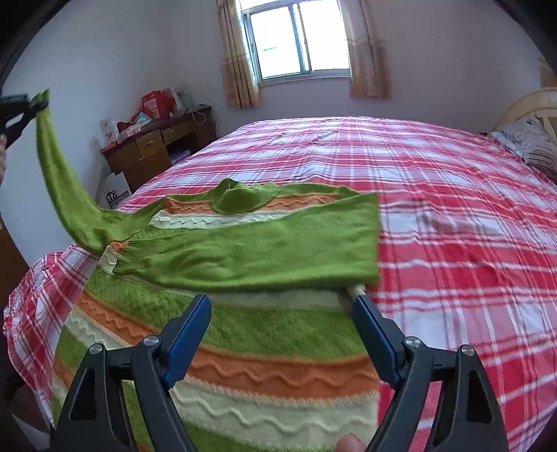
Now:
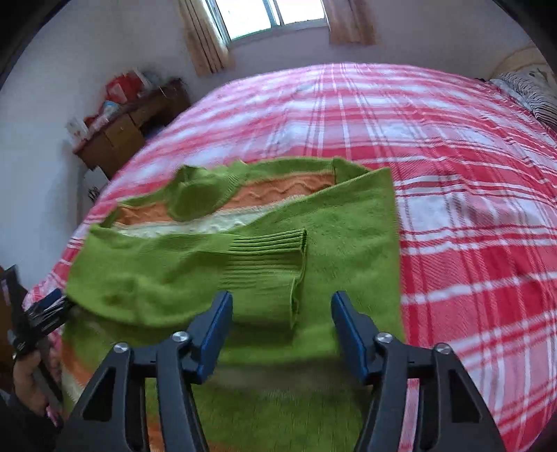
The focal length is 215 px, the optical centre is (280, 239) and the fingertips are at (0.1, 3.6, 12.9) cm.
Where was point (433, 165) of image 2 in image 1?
[411, 195]
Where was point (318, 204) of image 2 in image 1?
[327, 209]
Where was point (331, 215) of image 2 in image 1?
[335, 215]
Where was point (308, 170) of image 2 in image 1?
[323, 192]
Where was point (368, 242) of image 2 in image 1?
[358, 230]
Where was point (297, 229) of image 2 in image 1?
[313, 221]
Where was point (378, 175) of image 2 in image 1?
[369, 196]
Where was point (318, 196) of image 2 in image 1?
[328, 205]
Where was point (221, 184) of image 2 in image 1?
[260, 194]
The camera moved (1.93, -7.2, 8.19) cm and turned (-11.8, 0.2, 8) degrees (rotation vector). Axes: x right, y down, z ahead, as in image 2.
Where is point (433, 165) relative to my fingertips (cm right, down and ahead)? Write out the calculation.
Match in image 1: (411, 195)
Lens distortion: too large to triangulate
Depth ≈ 18.8 cm
Right of the camera ≈ 17.6 cm
Down from the camera ≈ -8.5 cm
Offset = (right, down, depth) - fingertips = (17.6, -8.5, 18.8) - (0.1, 3.6, 12.9) = (17.5, -12.1, 5.9) cm
Would the fingertips close on that exact spot? no
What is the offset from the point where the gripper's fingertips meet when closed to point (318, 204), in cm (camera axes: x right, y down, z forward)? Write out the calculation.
Match in image 1: (327, 209)
Lens distortion: small
Without the rotation = (327, 209) rotated by (11.8, -0.2, -8) degrees = (321, 155)
Disparity in y = 155 - 204 = -49 px
Pixels from centre = 155 - 239 = -84 px
Depth = (focal length · move down - pixels from centre · move ahead) / disparity = (215 · (-7.2) - (-84) · 8.19) / (-49) = (-1548 - (-687.96)) / (-49) = -860.04 / (-49) = 17.6 cm
Right of the camera = (x - centre x) · depth / focal length = (318 - 280) · 17.6 / 215 = 3.1 cm
Down from the camera = (y - centre y) · depth / focal length = (204 - 239) · 17.6 / 215 = -2.9 cm
Offset = (right, down, depth) - fingertips = (3.1, -2.9, 17.6) - (0.1, 3.6, 12.9) = (3.0, -6.5, 4.7) cm
Would the fingertips close on that exact spot? no
